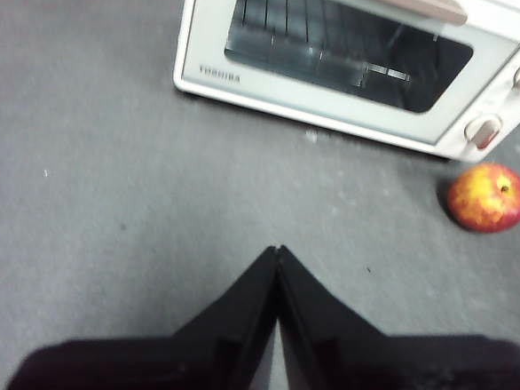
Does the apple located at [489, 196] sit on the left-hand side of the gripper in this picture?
no
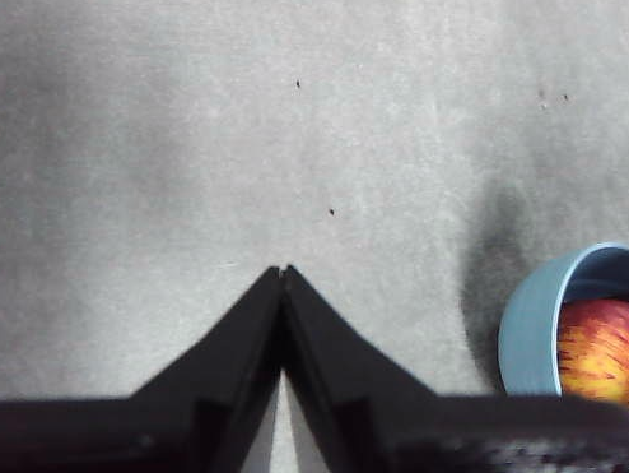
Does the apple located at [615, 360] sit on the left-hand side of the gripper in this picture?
no
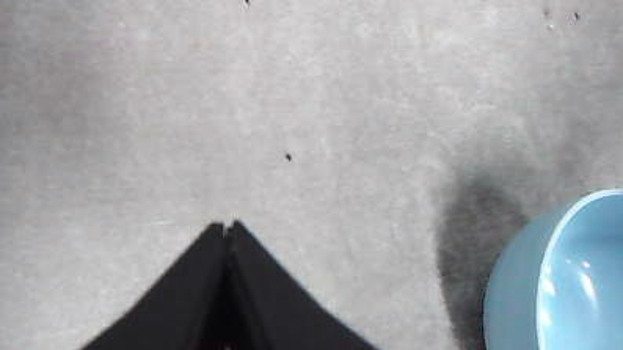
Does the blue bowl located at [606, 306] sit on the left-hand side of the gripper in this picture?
no
